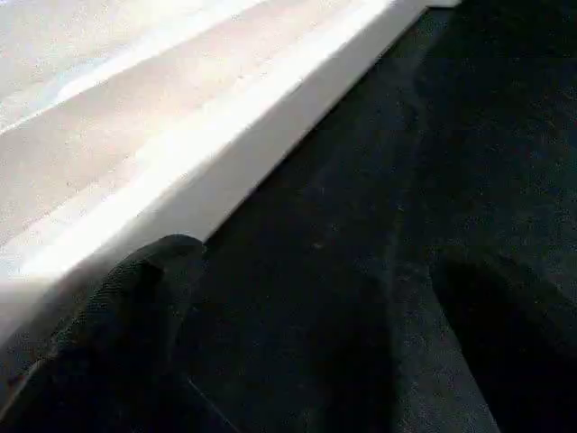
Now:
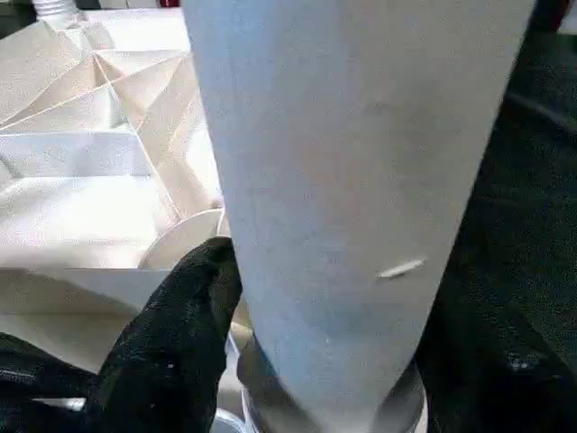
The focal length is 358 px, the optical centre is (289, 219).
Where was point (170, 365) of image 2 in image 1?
moved
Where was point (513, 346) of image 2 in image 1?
on the gripper
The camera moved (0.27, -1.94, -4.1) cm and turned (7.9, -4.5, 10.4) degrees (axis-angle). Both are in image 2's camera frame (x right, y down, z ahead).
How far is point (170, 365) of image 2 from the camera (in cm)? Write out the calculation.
In image 1: it moved, so can't triangulate
Depth by eye: about 6.3 cm
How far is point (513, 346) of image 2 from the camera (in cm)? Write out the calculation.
In image 1: it moves with the camera, so can't triangulate
Depth by eye: about 6.2 cm
